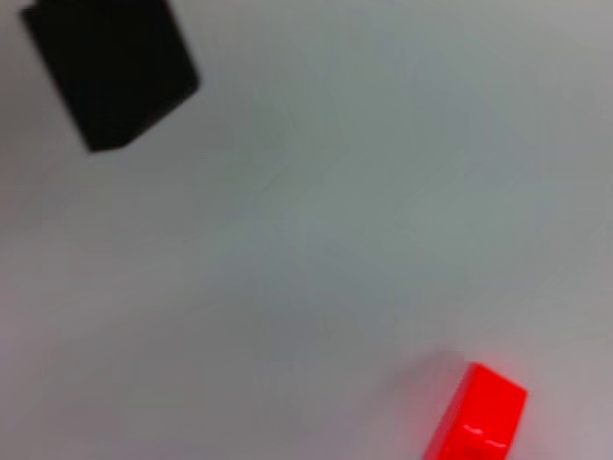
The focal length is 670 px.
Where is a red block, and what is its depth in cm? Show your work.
Position in the image: (473, 436)
Endpoints: (445, 411), (510, 444)
Span in pixels = sqrt((510 - 445)^2 + (444 - 411)^2) = 73 px
True span ≈ 1.9 cm
Depth = focal length * true span / span in pixels = 670 * 1.9 / 73 = 17.4 cm
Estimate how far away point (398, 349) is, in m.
0.19
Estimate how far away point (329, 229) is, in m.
0.20
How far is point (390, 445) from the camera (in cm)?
18.7
